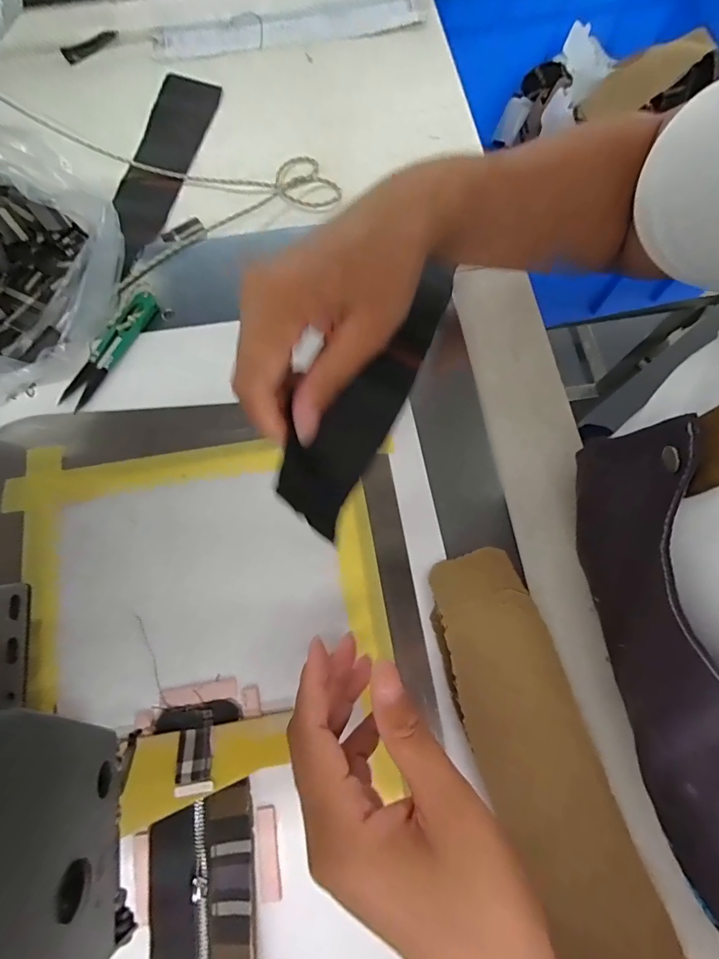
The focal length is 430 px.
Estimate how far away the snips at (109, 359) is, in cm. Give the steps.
Opposite edges: (151, 293), (60, 404)
Physical span ~ 10.8 cm
Span in pixels = sqrt((151 - 60)**2 + (404 - 293)**2) = 144 px
Distance from the camera = focal length * physical span / span in pixels = 430 * 10.8 / 144 = 32.2 cm
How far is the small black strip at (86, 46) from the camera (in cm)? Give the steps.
Opposite edges: (63, 57), (118, 36)
Physical span ~ 6.2 cm
Span in pixels = sqrt((118 - 63)**2 + (57 - 36)**2) = 59 px
Distance from the camera = focal length * physical span / span in pixels = 430 * 6.2 / 59 = 45.2 cm
